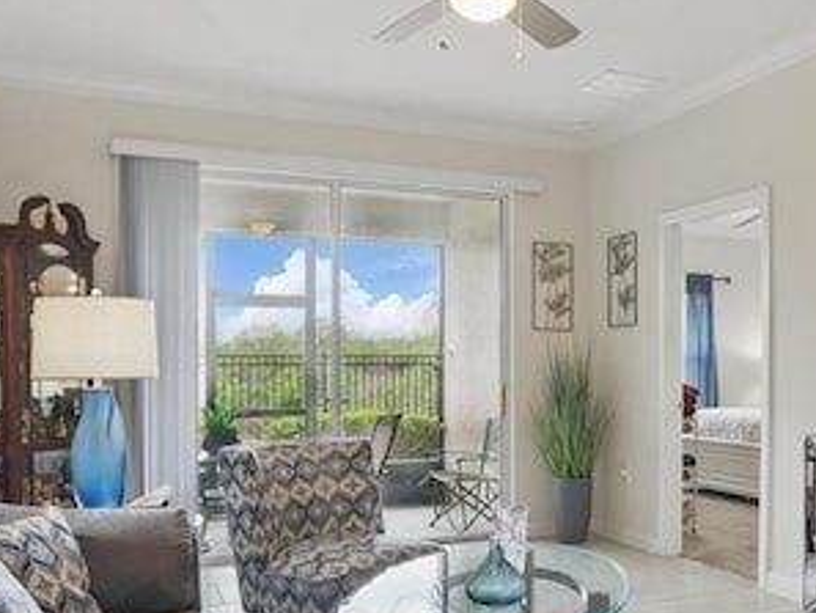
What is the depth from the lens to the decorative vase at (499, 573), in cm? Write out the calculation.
Opposite edges: (495, 539), (495, 607)
Actual size across the line of sight ≈ 19.5 cm
Size in pixels = 607 - 539 = 68 px
Focal length ≈ 840 px
Distance = focal length × actual size / size in pixels = 840 × 19.5 / 68 = 240.9 cm
